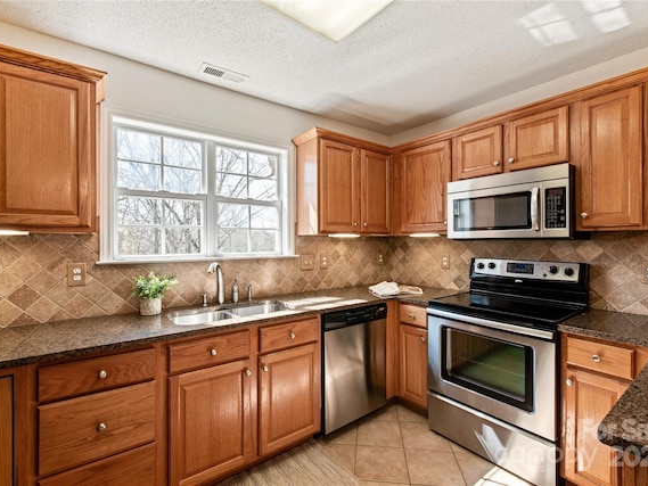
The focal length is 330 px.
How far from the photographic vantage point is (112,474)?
1.53m

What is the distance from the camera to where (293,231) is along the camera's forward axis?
292 centimetres

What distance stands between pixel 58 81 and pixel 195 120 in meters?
0.86

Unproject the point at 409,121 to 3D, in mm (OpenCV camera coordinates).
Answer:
(843, -1196, 3221)

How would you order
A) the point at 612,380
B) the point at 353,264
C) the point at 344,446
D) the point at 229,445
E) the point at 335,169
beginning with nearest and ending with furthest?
the point at 612,380
the point at 229,445
the point at 344,446
the point at 335,169
the point at 353,264

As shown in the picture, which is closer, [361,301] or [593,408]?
[593,408]

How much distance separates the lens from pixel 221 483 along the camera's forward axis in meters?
1.91

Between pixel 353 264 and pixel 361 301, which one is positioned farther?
pixel 353 264

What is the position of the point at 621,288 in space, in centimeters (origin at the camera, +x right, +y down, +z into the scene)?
(187, 29, 203)

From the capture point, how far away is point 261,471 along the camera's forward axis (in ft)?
6.61

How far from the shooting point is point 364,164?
2996 millimetres

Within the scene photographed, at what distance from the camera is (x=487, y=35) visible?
72.8 inches

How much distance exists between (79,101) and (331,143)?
170cm

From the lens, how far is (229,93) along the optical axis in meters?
2.58

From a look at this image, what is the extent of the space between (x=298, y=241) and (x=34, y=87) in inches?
75.8

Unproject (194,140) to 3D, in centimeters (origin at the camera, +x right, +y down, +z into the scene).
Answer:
(-98, -78, 252)

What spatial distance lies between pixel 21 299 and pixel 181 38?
170 centimetres

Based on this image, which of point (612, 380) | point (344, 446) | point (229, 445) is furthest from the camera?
point (344, 446)

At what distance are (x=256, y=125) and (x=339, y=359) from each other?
195 centimetres

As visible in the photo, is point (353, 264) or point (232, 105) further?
point (353, 264)

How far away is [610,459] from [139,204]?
3.08m

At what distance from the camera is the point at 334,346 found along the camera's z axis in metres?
2.33

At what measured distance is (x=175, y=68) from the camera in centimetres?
226
